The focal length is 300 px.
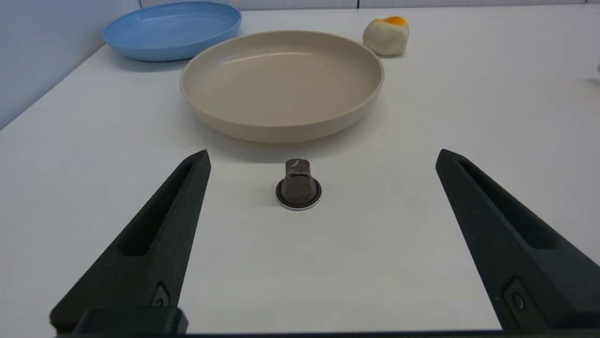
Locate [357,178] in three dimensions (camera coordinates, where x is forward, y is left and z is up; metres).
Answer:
(0.247, -0.043, -0.004)

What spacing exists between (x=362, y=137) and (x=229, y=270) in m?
0.168

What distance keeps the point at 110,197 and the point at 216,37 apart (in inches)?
10.27

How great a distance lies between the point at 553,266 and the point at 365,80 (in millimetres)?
288

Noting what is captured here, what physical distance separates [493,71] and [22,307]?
489mm

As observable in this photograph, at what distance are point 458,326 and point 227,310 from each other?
12.8cm

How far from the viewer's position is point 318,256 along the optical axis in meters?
0.196

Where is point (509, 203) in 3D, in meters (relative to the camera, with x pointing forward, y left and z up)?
(0.088, -0.060, -0.009)

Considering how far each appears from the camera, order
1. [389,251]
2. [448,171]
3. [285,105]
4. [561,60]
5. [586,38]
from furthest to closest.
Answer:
[586,38], [561,60], [285,105], [389,251], [448,171]

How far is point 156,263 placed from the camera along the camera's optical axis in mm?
72

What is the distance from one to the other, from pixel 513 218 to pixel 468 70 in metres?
0.353

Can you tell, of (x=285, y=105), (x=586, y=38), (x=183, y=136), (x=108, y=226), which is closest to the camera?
(x=108, y=226)

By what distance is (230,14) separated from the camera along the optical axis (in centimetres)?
49.1

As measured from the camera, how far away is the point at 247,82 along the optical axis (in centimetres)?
35.0

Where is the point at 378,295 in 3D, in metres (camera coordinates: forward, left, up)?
(0.177, -0.044, -0.072)

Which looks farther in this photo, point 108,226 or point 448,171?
point 108,226

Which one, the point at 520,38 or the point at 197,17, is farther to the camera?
the point at 197,17

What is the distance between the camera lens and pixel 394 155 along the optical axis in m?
0.264

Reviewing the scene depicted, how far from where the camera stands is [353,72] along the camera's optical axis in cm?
34.7

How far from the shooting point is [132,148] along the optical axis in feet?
0.930

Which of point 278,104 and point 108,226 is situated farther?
point 278,104

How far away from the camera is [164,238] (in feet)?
0.254

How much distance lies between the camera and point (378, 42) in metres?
0.391
